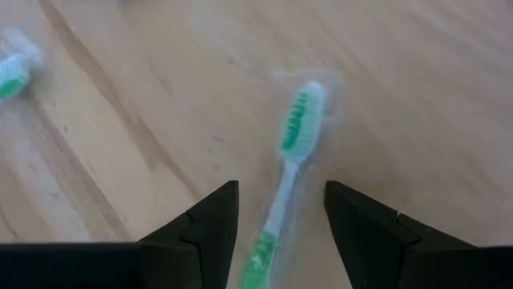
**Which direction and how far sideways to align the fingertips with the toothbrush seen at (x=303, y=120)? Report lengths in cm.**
It comes to 0.7 centimeters to the right.

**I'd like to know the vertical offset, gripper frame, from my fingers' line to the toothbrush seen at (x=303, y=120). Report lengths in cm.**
Approximately 2.9 centimeters up.

